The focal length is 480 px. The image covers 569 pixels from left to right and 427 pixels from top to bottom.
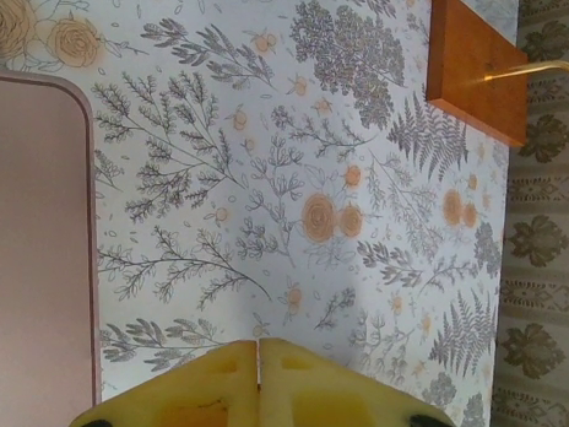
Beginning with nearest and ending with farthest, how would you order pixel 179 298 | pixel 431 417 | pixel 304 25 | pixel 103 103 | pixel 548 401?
1. pixel 431 417
2. pixel 103 103
3. pixel 179 298
4. pixel 304 25
5. pixel 548 401

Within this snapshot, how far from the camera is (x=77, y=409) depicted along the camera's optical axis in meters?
0.174

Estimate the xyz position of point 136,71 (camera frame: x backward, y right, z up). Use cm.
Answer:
(-27.8, -8.9, 8.5)

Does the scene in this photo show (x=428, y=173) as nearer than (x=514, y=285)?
Yes

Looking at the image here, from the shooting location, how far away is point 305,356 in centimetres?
8.5

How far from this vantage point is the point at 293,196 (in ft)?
1.216

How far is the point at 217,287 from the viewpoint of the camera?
0.322 meters

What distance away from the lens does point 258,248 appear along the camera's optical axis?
0.346 m

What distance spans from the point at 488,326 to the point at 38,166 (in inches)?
22.41

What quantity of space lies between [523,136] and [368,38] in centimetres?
30.4

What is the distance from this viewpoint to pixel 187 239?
0.998 feet

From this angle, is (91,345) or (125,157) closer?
(91,345)

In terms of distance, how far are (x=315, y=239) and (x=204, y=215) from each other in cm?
10.9

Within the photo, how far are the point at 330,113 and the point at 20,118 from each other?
0.278 meters

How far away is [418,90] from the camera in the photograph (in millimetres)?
492

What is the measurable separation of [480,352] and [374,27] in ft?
1.286

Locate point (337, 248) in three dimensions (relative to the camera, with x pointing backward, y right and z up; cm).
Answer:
(-40.6, 4.4, -2.9)

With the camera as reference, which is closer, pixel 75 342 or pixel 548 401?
pixel 75 342

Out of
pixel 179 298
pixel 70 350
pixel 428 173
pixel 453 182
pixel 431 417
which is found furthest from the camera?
pixel 453 182

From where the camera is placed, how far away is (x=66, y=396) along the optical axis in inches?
6.72

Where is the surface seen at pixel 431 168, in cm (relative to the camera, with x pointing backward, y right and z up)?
(-50.9, 15.3, 4.7)

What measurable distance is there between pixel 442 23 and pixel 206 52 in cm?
30.1

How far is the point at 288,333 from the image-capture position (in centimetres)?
36.7
